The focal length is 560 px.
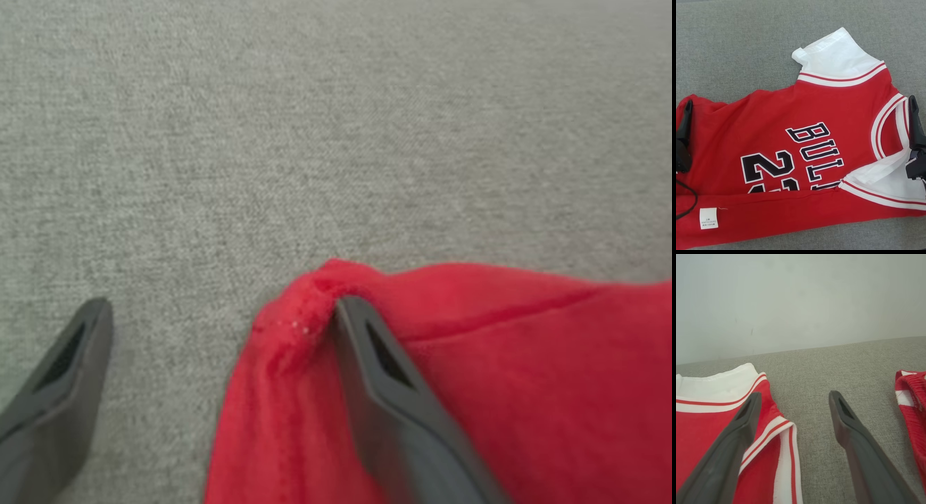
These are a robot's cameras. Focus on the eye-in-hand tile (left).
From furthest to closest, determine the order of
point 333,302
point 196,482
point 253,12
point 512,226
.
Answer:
1. point 253,12
2. point 512,226
3. point 333,302
4. point 196,482

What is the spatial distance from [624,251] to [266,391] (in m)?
0.095

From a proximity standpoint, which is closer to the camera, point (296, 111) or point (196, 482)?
point (196, 482)

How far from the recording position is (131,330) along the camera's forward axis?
92 millimetres

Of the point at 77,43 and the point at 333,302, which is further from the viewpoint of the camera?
the point at 77,43

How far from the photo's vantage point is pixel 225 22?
0.175 meters

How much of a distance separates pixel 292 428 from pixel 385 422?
18 millimetres

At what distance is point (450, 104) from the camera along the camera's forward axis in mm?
172

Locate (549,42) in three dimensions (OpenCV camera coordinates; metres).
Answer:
(0.075, -0.075, 0.220)

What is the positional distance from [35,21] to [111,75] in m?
0.039

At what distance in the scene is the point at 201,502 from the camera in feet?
0.260

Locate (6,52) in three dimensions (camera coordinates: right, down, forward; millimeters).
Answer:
(-87, -54, 134)

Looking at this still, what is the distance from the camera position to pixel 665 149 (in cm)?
18.5

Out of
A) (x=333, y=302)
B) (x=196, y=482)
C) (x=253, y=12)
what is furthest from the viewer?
(x=253, y=12)

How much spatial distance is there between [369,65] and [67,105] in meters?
0.092

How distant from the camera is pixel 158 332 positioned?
3.67 inches

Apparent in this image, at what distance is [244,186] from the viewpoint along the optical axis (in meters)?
0.122

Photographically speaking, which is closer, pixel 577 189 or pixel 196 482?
pixel 196 482

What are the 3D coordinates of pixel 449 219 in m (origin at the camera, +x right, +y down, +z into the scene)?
(0.025, -0.007, 0.135)

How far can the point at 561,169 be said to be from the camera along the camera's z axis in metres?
0.162

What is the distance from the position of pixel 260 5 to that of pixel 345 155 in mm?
86

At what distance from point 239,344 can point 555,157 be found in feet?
0.359

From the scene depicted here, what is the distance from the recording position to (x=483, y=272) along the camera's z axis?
121 mm
